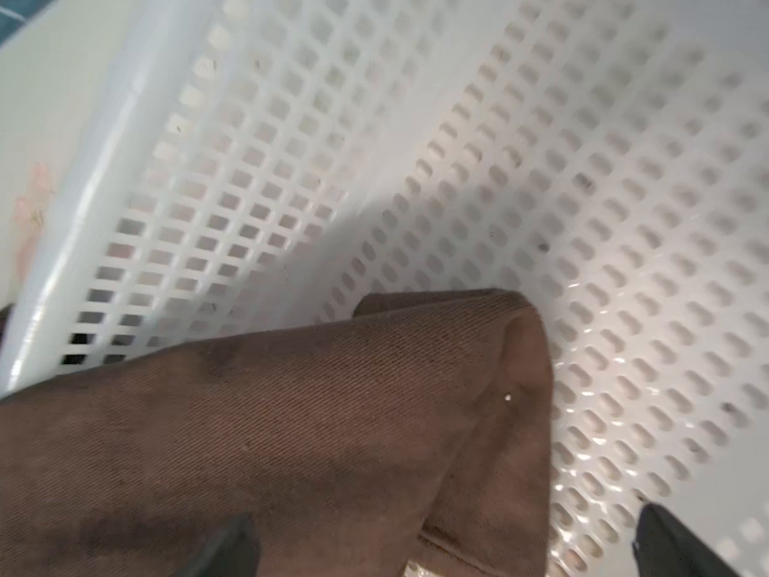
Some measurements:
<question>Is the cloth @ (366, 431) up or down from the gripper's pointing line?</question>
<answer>Down.</answer>
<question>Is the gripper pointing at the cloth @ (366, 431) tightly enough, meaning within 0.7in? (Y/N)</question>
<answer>N.</answer>
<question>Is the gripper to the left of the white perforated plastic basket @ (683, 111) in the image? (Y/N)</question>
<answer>Y.</answer>
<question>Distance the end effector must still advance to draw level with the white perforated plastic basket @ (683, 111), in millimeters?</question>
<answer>108mm.</answer>
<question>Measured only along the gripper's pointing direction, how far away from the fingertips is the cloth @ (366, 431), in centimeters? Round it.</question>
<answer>5cm.</answer>
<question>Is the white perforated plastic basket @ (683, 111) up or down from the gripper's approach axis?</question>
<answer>Up.</answer>
